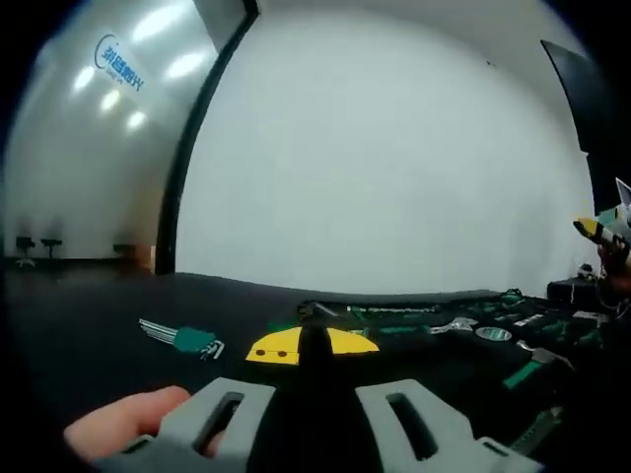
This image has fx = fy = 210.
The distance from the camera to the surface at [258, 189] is 63.1 cm.
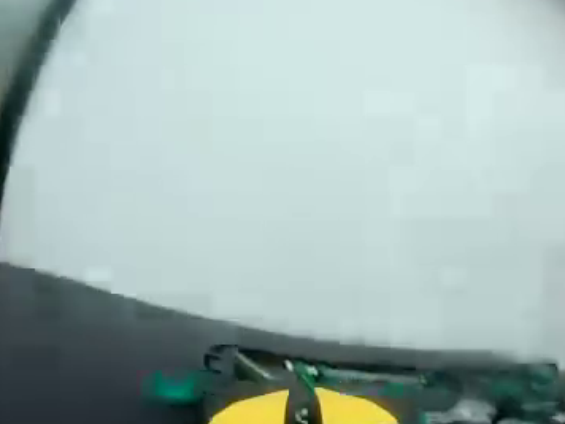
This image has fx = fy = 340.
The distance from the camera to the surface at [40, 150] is 53.0 cm.
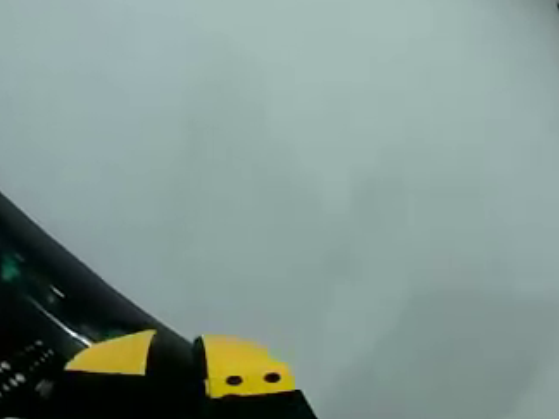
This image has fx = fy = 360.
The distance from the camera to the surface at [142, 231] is 56.4 cm.
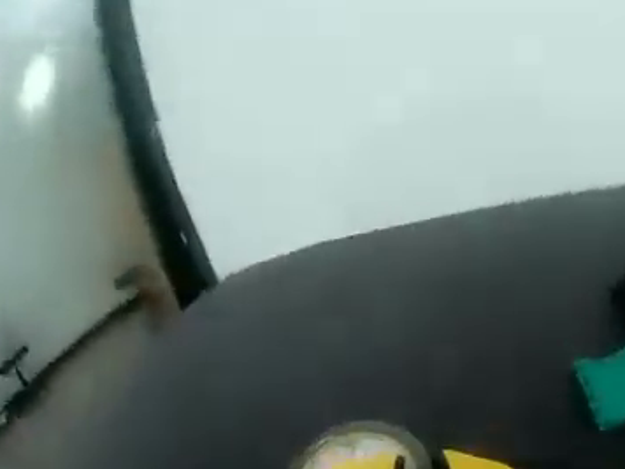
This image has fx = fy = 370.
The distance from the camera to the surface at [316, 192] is 46.8 cm.
